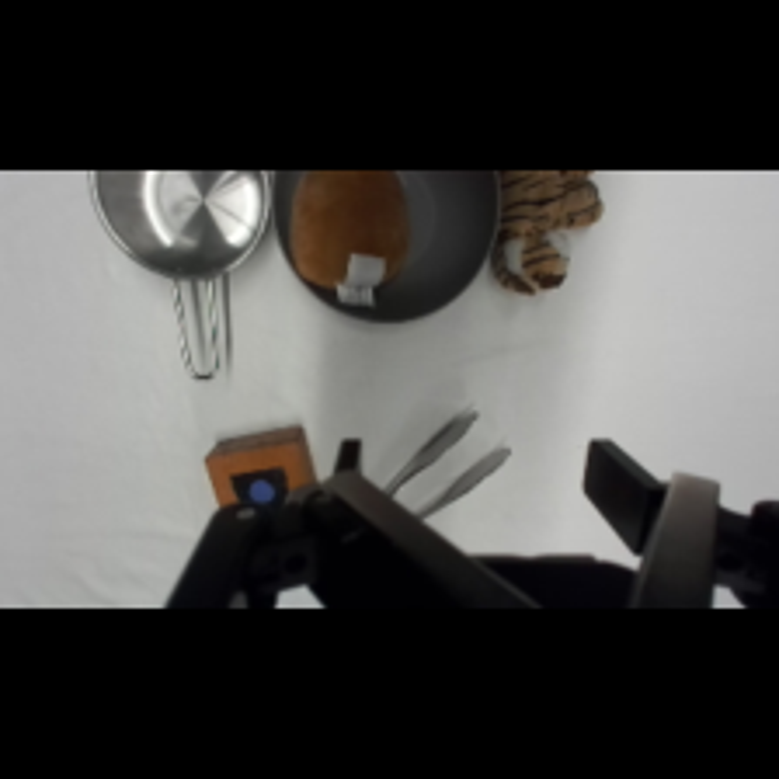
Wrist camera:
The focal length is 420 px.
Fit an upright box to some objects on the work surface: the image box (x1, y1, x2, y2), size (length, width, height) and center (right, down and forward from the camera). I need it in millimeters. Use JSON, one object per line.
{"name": "orange box", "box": [205, 428, 316, 508], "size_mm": [96, 56, 37], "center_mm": [-124, 71, 417]}

